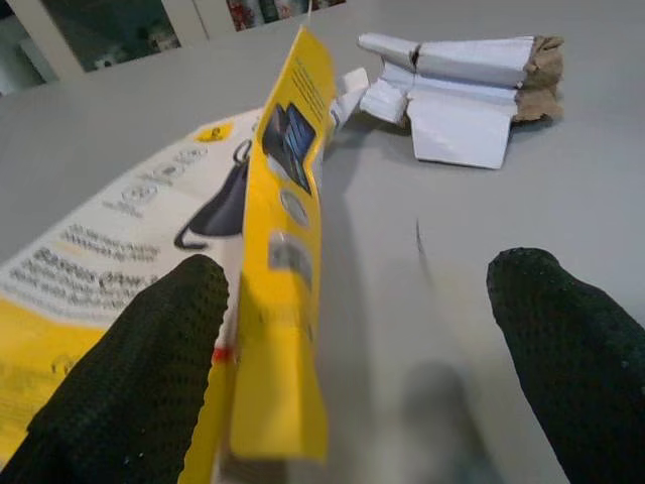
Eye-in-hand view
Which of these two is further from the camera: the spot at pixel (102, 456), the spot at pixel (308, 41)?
the spot at pixel (308, 41)
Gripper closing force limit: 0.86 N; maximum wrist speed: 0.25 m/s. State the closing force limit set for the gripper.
The gripper's closing force limit is 0.86 N.
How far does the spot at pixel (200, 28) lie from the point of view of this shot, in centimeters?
82.9 cm
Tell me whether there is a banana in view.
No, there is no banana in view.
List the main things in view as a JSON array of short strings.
["yellow and white printed packaging", "crumpled white and brown piece of card or paper", "two dark textured gripper fingers", "grey surface"]
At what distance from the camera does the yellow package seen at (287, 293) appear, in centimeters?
11.0 cm
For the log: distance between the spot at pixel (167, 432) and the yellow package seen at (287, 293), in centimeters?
4.9 cm
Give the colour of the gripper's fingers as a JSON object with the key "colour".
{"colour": "black"}
